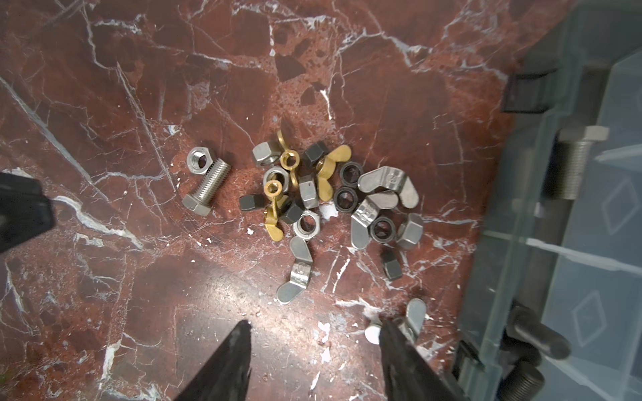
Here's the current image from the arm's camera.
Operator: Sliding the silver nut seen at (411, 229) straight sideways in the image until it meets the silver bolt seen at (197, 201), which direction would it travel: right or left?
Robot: left
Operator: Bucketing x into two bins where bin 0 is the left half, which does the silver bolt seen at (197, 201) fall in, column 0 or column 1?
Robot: column 0
